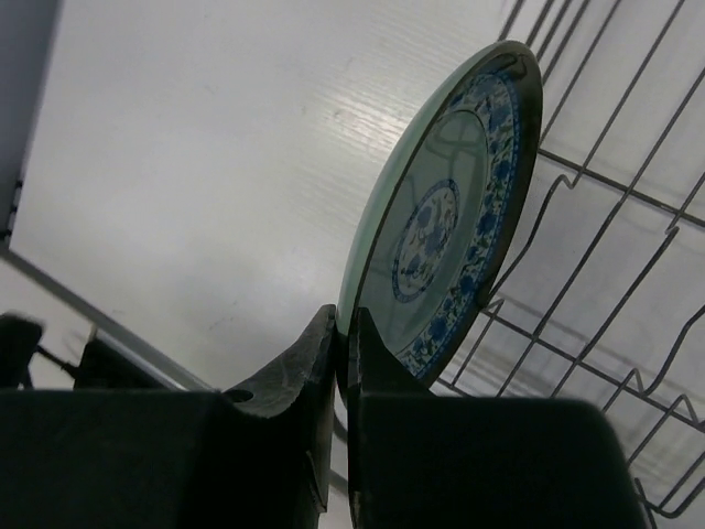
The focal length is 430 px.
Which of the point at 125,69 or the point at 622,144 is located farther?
the point at 125,69

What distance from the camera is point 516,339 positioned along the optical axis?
0.310 metres

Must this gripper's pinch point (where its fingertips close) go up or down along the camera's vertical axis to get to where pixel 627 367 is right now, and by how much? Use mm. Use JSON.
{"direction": "down", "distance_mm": 53}

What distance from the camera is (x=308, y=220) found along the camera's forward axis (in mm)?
350

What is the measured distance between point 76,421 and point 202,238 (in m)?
0.373

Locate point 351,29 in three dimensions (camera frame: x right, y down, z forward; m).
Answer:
(-0.008, -0.172, 0.319)

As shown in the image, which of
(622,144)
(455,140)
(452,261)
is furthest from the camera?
(622,144)

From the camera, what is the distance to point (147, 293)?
0.411 m

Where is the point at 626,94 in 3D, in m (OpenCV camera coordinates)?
(0.165, -0.105, 0.267)

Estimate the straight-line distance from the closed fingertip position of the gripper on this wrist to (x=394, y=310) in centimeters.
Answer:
4.2

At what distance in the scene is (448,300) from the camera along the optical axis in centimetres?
22.5

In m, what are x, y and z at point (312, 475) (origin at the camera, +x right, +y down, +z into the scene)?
(-0.008, 0.035, 0.071)

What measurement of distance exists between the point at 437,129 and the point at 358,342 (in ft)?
0.288

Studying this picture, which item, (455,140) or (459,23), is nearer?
(455,140)

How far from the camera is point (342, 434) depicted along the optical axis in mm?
45

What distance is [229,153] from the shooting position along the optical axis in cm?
36.3

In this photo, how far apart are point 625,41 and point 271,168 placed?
26.0 cm

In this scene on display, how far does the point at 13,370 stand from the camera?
0.457 ft

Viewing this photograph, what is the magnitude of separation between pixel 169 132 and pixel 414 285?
29.6 centimetres

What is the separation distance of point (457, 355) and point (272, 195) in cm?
19.4

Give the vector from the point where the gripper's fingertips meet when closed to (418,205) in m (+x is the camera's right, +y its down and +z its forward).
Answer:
(0.028, -0.041, 0.020)

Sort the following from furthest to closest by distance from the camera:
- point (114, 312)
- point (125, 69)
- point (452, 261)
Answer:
point (114, 312) > point (125, 69) > point (452, 261)

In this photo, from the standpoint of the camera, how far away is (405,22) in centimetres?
30.6

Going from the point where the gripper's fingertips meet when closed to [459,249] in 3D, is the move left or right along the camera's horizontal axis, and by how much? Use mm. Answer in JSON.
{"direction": "right", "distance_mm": 55}

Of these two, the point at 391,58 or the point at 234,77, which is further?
the point at 234,77

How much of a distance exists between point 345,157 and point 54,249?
33.0 centimetres

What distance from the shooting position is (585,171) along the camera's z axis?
282 millimetres
